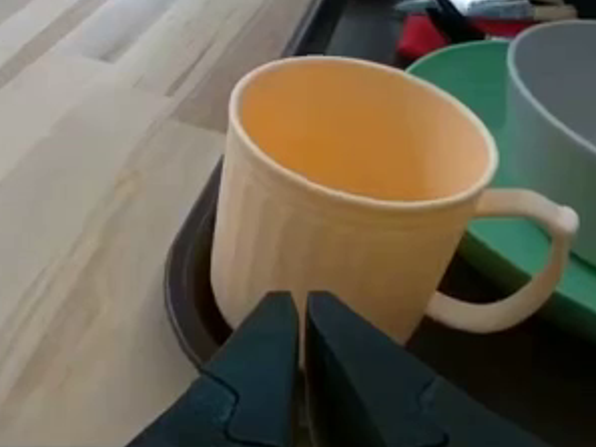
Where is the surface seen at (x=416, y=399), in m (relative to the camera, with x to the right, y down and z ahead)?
(0.012, 0.019, 0.070)

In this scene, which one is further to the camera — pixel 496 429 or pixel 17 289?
pixel 17 289

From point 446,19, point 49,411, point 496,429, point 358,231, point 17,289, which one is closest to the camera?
point 496,429

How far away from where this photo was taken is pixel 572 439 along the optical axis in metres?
0.24

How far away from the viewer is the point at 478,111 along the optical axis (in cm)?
40.4

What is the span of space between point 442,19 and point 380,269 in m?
0.33

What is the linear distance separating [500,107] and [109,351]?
0.29m

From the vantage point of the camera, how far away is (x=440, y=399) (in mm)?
70

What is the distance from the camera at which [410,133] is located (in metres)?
0.24

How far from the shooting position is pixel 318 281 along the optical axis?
0.21 m

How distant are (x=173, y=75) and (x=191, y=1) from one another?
11.9cm

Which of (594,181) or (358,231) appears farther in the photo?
(594,181)

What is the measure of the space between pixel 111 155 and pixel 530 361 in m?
0.22

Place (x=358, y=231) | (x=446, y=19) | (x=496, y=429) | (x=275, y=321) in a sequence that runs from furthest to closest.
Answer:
(x=446, y=19)
(x=358, y=231)
(x=275, y=321)
(x=496, y=429)

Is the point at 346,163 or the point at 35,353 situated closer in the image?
the point at 35,353

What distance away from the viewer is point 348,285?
0.21m

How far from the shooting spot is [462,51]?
1.321 ft

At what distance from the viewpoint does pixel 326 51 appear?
45.4 centimetres

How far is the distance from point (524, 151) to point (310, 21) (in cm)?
21.4

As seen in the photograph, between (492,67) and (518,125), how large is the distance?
5.12 inches

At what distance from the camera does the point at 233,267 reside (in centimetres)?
22.7

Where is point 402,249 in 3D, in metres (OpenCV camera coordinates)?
(0.031, 0.008, 0.202)

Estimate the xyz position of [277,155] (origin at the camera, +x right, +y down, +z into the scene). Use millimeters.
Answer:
(-8, -26, 244)
